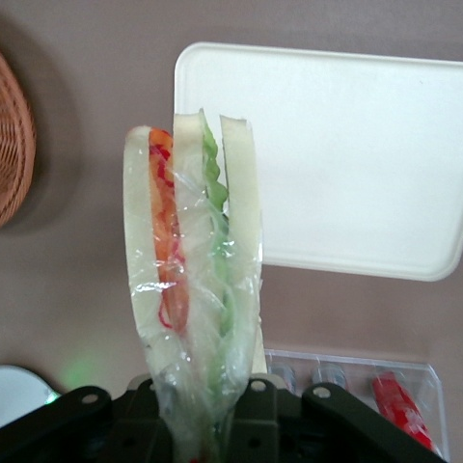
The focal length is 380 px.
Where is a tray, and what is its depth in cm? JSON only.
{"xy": [363, 164], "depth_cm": 45.8}
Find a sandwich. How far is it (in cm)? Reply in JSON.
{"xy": [191, 280], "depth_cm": 12.4}
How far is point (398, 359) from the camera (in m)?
0.556
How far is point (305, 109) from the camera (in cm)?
44.1
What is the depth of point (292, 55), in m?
0.421
